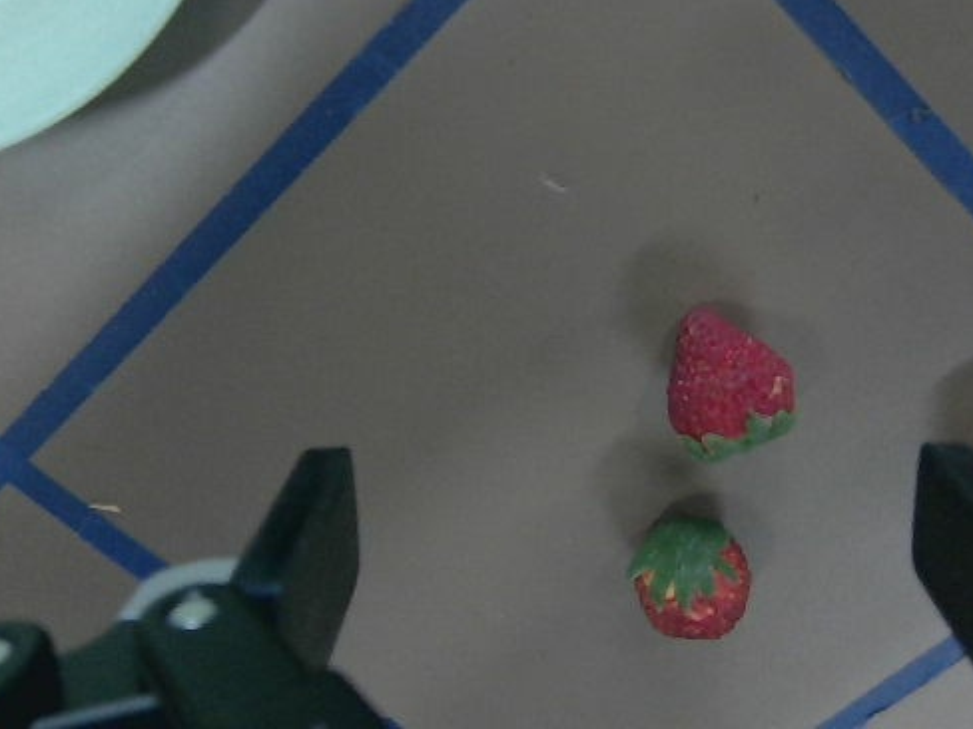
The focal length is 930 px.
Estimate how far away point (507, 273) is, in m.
0.237
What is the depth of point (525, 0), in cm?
21.6
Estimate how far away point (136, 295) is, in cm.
23.8
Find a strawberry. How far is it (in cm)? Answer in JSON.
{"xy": [732, 399], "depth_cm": 22.0}
